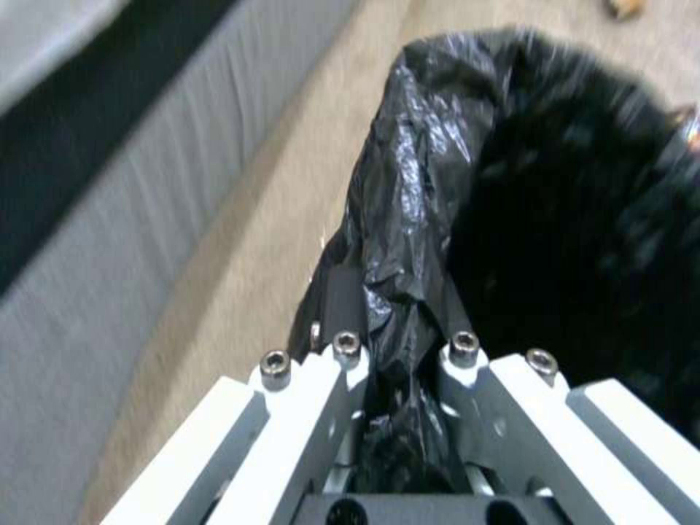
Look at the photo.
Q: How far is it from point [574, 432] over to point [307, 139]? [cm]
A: My estimate is 58.5 cm.
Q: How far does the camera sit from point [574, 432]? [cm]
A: It's about 6.9 cm away.
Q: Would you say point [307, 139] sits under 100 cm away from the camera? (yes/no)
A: Yes
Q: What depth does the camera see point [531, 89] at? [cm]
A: I'd say 16.0 cm.
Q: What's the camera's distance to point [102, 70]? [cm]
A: It's roughly 30.5 cm from the lens.
